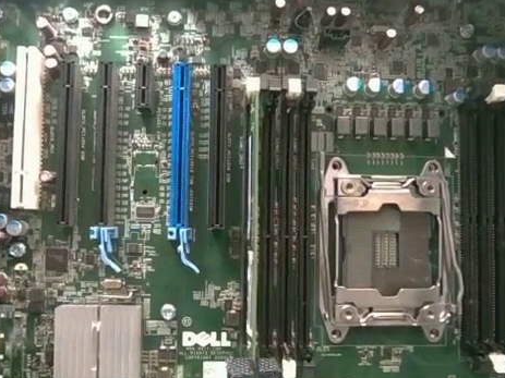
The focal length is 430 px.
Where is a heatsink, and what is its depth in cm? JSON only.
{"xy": [97, 342], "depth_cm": 22.7}
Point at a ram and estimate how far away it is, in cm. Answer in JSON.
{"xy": [254, 218], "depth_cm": 21.9}
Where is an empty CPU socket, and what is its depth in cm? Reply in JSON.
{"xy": [387, 239], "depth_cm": 24.2}
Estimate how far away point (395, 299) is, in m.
0.238
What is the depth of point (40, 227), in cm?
23.6
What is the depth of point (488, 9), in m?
0.254
